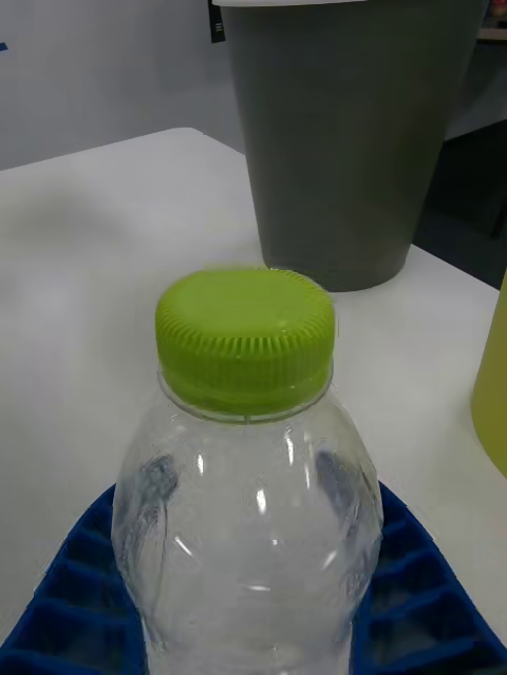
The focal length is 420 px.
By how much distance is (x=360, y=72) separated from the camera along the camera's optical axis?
269 mm

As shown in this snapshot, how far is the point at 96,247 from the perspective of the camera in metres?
0.520

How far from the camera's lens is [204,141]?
79.8cm

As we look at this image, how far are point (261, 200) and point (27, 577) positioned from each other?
1.126 ft

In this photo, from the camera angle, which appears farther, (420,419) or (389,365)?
(389,365)

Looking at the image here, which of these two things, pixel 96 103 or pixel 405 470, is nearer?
pixel 405 470

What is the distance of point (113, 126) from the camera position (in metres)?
1.591

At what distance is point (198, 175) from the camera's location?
0.671 metres

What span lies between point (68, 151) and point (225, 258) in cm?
140.2

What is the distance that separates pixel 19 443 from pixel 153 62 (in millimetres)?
1694

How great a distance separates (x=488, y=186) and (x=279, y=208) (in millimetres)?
2478

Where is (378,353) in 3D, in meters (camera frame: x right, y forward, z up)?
(0.109, 0.350, -0.011)

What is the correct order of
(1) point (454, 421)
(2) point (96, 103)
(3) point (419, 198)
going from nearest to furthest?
(1) point (454, 421), (3) point (419, 198), (2) point (96, 103)

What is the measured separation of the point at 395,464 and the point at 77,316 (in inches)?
12.63

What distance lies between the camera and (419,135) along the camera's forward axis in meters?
0.311

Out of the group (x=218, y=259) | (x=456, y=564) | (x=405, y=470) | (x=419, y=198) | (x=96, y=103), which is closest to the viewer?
(x=456, y=564)

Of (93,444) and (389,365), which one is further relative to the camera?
(389,365)

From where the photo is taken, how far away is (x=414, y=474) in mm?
268

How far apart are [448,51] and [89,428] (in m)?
0.361

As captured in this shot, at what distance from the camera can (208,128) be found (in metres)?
1.816

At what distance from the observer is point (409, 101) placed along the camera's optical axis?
11.27 inches

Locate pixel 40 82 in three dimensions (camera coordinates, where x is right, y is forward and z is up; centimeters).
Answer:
(-70.8, 139.4, 87.9)

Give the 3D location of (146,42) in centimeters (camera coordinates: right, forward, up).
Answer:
(-37.6, 150.0, 109.3)
